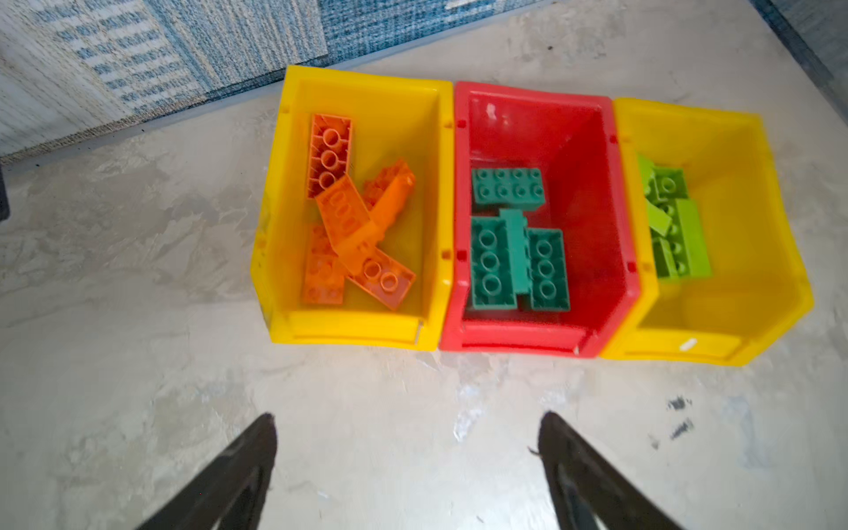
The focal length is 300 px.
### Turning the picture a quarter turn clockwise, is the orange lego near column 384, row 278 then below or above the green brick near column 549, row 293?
above

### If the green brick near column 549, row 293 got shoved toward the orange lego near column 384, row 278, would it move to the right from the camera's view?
no

